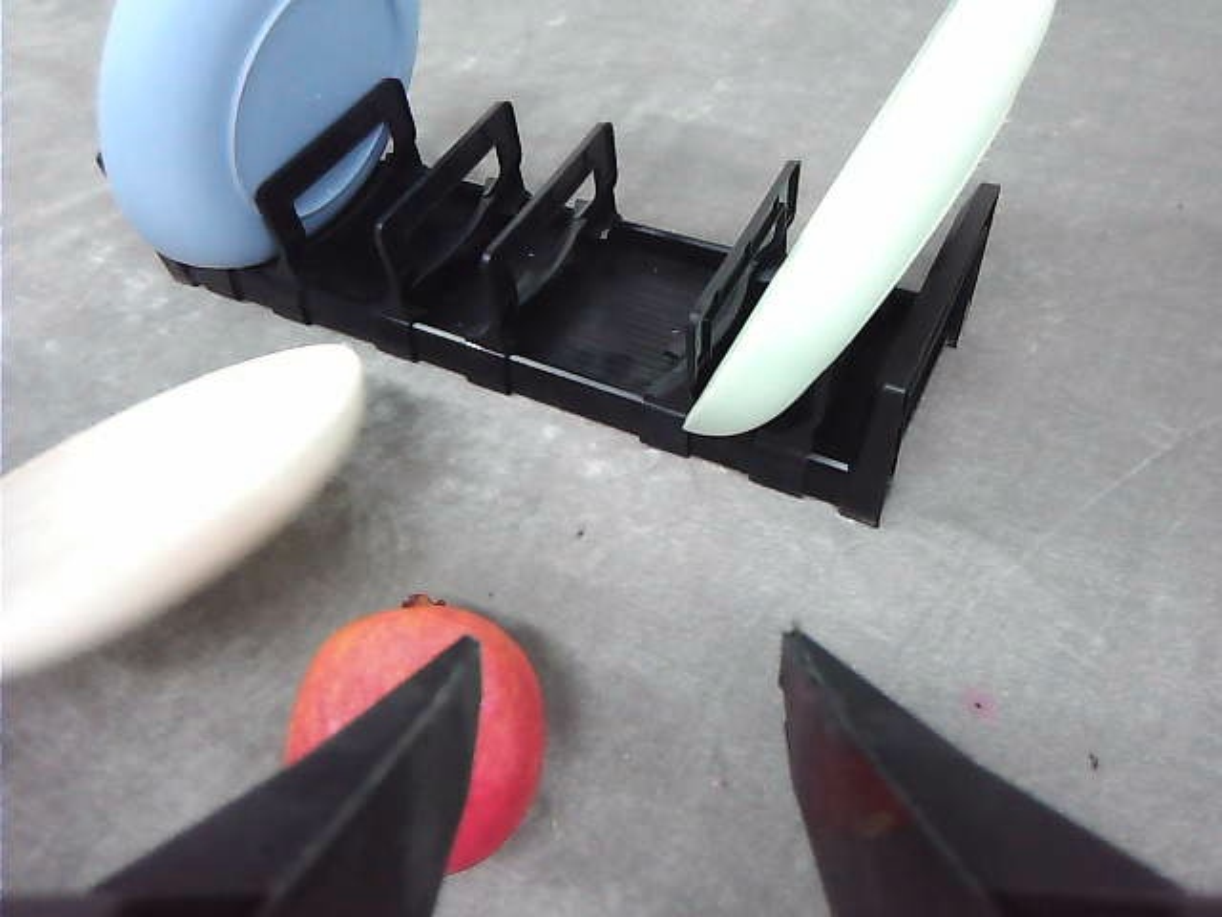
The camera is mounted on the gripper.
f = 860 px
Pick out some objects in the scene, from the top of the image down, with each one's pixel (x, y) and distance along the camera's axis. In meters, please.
- blue plate: [201, 102]; 0.333 m
- white plate: [900, 182]; 0.218 m
- black dish rack: [550, 295]; 0.421 m
- white plate: [20, 581]; 0.282 m
- red pomegranate: [373, 654]; 0.252 m

